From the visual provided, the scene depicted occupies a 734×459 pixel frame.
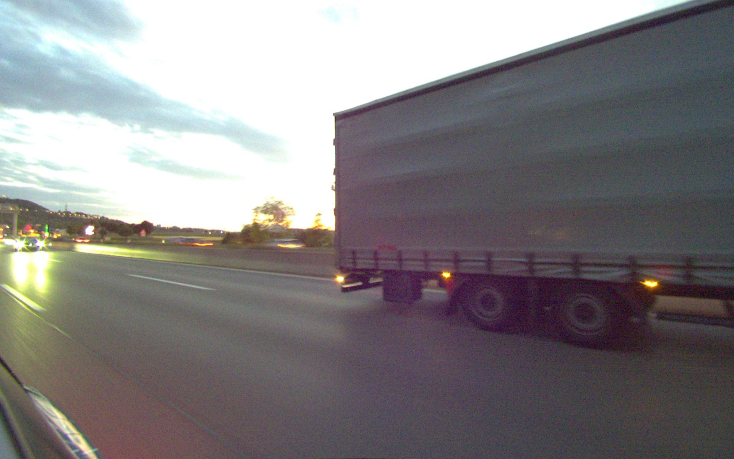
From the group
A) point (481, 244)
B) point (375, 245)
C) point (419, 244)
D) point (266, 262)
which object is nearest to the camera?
point (481, 244)

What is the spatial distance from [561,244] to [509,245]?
683 millimetres

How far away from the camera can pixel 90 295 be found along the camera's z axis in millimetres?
9599

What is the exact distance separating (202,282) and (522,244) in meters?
10.1

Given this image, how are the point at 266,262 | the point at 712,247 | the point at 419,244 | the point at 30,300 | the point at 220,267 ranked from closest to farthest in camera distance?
the point at 712,247, the point at 419,244, the point at 30,300, the point at 266,262, the point at 220,267

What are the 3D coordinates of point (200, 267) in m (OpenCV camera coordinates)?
(-7.70, 1.81, 18.24)

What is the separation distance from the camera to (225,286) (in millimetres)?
11226

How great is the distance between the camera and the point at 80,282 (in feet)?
40.8

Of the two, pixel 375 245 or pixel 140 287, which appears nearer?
pixel 375 245

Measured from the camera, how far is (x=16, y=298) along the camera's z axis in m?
9.22

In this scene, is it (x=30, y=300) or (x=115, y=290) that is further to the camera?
(x=115, y=290)

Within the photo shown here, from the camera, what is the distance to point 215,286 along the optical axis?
11.2 metres

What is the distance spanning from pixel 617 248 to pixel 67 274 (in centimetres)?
1816

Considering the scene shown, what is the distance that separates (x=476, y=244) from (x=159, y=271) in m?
15.0

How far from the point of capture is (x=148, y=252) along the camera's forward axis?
2467 cm

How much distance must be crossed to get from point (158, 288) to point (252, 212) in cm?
4903

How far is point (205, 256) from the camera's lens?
19567 millimetres

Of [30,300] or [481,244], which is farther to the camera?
[30,300]

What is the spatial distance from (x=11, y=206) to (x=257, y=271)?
288 ft

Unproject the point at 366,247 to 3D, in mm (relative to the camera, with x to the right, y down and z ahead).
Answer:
(102, 354, 7236)

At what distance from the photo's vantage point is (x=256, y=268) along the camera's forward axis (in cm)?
1615

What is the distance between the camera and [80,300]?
8.89m

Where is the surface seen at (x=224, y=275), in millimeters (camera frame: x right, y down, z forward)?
(-5168, 1729, 14400)
